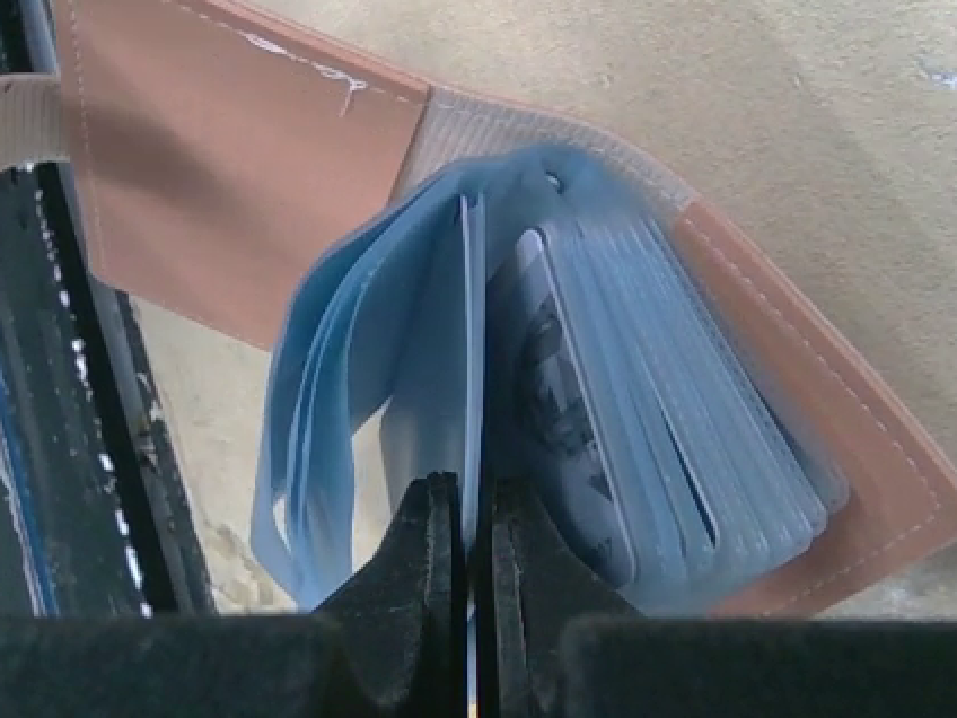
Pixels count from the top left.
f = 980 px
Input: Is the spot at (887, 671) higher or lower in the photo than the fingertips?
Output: In the photo, the spot at (887, 671) appears lower than the fingertips.
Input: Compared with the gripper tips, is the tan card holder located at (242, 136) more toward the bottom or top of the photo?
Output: The tan card holder located at (242, 136) is closer to the top edge than the gripper tips.
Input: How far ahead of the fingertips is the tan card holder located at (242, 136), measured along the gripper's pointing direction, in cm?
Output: The tan card holder located at (242, 136): 4.2 cm.
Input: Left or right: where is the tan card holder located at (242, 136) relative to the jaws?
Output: Left for the tan card holder located at (242, 136).
